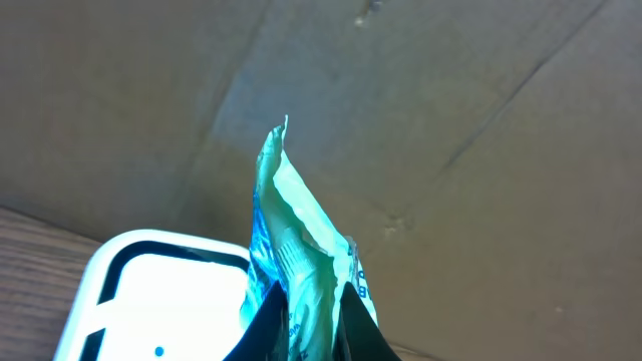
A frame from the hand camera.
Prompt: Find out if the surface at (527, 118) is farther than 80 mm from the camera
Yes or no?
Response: Yes.

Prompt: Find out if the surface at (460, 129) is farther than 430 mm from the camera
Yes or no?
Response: No.

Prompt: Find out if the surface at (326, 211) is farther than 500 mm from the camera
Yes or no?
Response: No.

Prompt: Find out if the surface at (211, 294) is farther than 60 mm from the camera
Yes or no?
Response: Yes.

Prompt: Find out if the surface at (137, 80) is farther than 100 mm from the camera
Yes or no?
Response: Yes.

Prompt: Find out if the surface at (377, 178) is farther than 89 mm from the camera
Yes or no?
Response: Yes.

